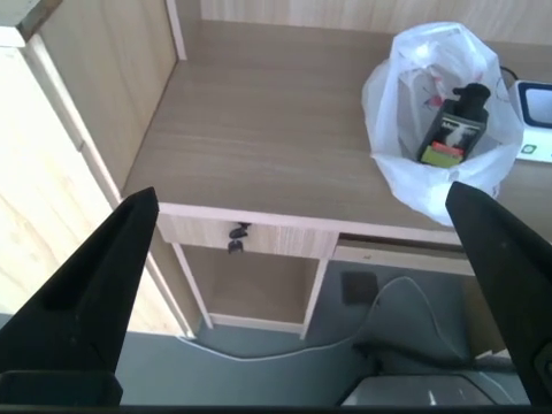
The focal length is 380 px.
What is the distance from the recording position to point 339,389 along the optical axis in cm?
105.1

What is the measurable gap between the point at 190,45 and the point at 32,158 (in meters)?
0.400

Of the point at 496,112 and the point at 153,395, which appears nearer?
the point at 496,112

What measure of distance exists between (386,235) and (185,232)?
312 mm

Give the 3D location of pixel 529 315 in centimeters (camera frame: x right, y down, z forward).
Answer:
(6.0, 2.6, 9.1)

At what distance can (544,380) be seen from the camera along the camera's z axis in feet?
0.284

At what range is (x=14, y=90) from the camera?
36.8cm

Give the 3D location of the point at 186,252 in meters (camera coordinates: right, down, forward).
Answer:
(-0.175, 0.091, 0.754)

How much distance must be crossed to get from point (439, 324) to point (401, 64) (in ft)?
2.737

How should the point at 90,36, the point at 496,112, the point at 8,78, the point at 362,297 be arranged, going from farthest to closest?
the point at 362,297 > the point at 496,112 > the point at 90,36 > the point at 8,78

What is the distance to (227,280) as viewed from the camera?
1111 mm

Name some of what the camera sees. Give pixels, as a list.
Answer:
- bag (438, 104)

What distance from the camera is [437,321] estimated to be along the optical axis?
3.835 feet

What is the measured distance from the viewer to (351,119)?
2.123 feet

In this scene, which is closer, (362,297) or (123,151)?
(123,151)

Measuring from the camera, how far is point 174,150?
590 millimetres

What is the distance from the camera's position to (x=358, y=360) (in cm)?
109.6

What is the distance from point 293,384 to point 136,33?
36.74 inches
